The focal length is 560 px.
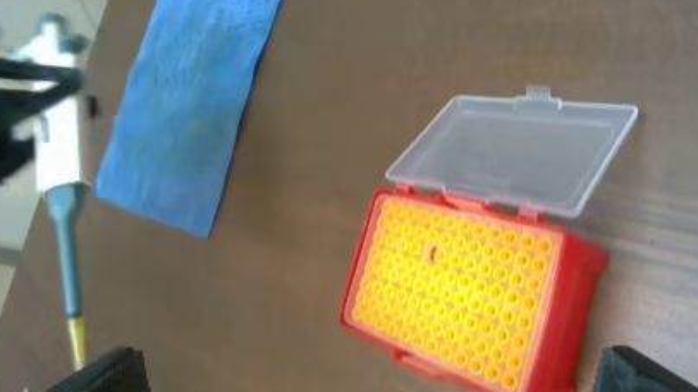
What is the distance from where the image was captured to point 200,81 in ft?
2.076

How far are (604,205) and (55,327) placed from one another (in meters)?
0.708

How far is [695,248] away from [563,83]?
12.1cm

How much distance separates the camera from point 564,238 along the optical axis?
247 mm

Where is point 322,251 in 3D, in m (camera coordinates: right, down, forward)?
(-0.020, 0.043, 0.439)

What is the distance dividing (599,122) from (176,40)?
549 millimetres

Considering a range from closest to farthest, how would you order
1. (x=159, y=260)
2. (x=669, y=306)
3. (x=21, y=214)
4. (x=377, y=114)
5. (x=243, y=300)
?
(x=669, y=306) → (x=377, y=114) → (x=243, y=300) → (x=159, y=260) → (x=21, y=214)

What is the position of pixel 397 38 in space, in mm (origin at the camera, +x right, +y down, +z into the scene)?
(39, -124, 438)

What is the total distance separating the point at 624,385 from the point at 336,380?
13.15 inches

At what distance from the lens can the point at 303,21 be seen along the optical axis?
1.739 feet

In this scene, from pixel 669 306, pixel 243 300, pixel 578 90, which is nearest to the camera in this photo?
pixel 669 306

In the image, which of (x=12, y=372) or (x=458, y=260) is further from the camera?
(x=12, y=372)

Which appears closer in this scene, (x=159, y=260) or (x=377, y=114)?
(x=377, y=114)

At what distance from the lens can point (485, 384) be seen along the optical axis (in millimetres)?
259

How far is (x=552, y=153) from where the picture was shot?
0.992 feet

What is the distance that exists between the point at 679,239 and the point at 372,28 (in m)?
0.288

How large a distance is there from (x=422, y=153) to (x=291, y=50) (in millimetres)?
238

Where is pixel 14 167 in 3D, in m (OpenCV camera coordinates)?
(-0.222, -0.019, 0.381)

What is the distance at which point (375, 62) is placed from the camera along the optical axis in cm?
45.0

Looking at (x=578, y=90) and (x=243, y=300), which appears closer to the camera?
(x=578, y=90)

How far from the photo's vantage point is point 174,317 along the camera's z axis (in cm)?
56.0

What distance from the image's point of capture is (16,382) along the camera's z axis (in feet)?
2.606

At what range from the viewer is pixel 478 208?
285 mm
